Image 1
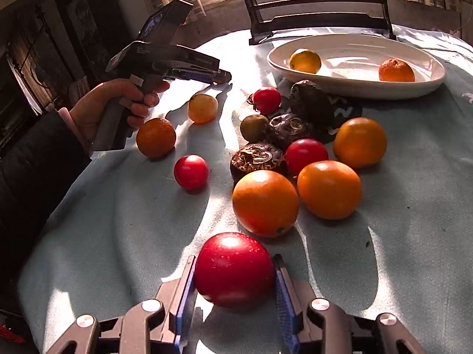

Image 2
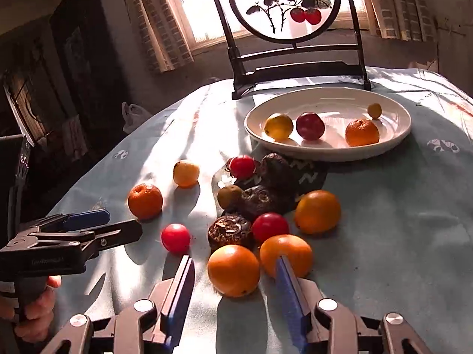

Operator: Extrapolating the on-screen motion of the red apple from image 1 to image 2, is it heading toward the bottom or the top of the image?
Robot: the top
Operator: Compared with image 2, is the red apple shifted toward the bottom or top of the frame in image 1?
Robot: bottom
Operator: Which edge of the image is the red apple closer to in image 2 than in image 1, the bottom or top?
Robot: top
